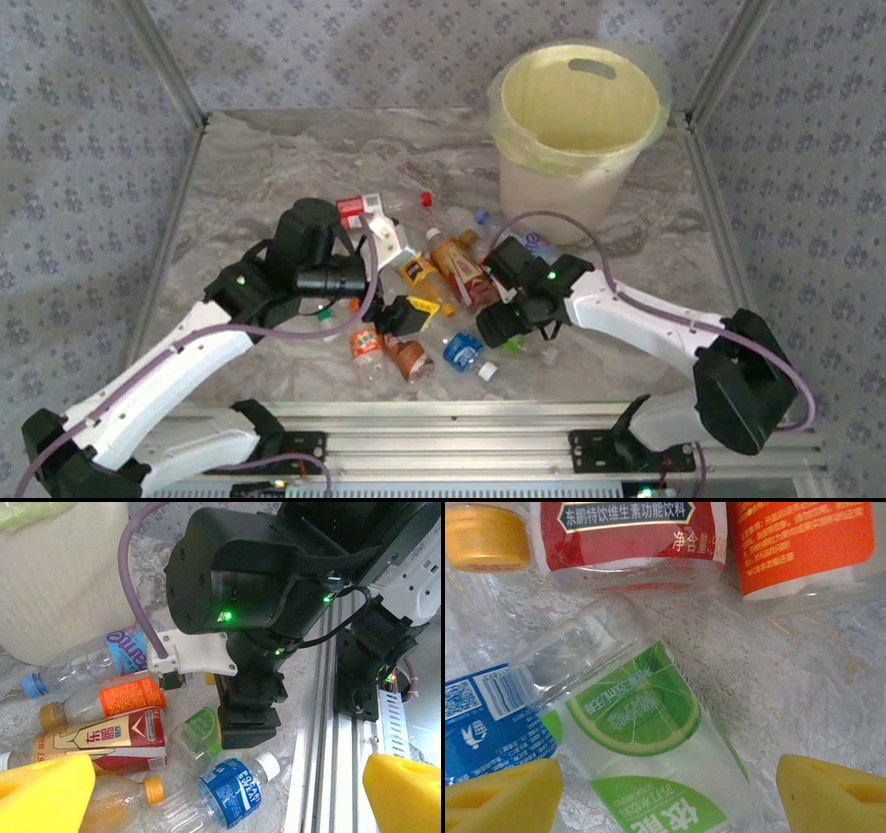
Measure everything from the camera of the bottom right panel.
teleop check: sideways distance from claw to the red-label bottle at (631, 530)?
0.4 in to the left
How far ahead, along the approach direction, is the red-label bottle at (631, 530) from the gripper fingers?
0.6 in
